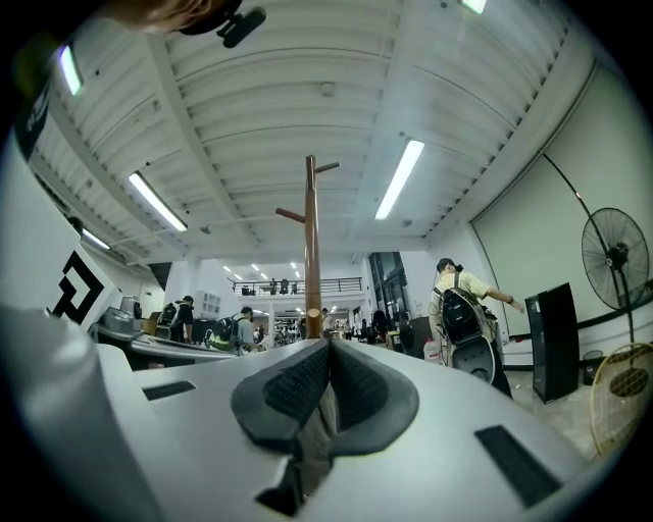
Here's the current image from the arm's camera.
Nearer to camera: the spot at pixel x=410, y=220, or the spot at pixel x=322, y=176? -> spot at pixel x=322, y=176
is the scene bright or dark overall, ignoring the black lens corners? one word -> Bright
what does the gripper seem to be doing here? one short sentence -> It seems to be approaching or lining up with a brown wooden stand that has short pegs.
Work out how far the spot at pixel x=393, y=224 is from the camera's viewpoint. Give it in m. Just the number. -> 3.3
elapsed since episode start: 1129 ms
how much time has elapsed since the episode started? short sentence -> 1129 ms have elapsed since the episode started.
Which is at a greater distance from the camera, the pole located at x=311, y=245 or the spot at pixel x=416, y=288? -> spot at pixel x=416, y=288
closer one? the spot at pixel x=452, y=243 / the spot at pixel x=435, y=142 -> spot at pixel x=435, y=142
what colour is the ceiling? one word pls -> White
